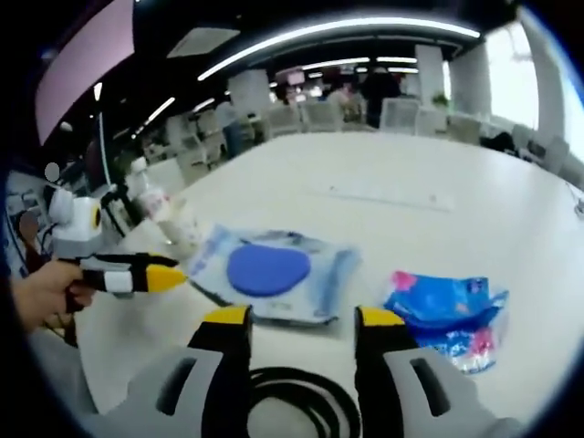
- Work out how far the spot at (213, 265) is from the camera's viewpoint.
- 0.244 meters.
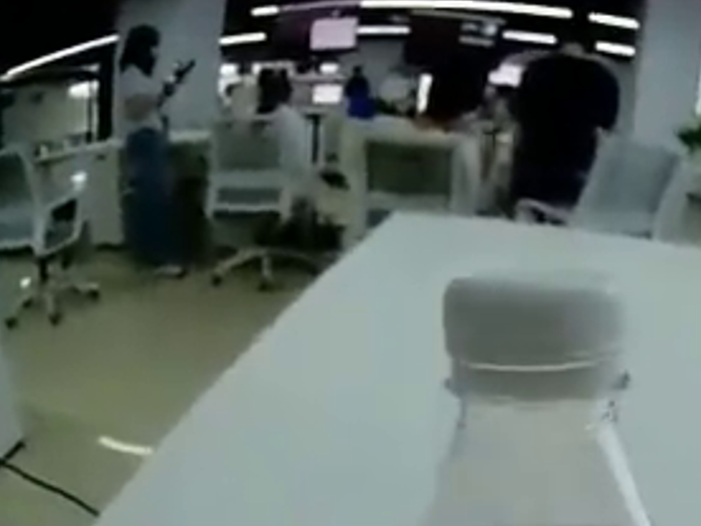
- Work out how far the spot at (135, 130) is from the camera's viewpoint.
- 3.367 meters.
